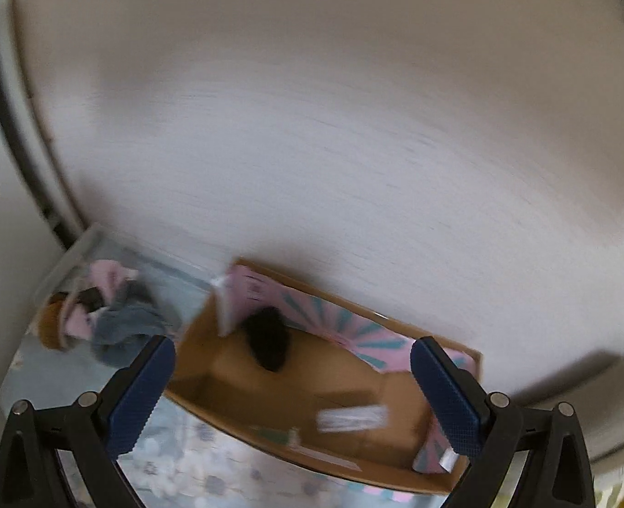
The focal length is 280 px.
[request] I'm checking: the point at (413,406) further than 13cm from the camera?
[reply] Yes
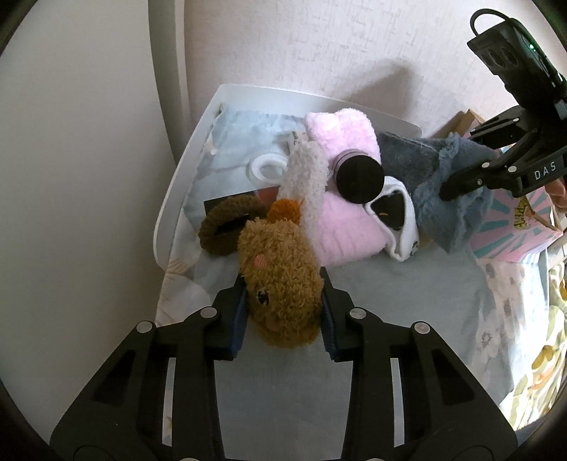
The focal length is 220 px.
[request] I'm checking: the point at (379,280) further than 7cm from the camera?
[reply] Yes
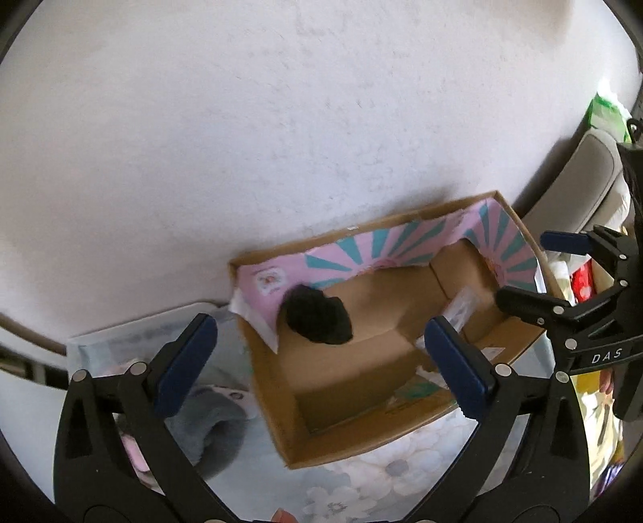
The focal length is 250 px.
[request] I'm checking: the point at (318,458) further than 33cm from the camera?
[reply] No
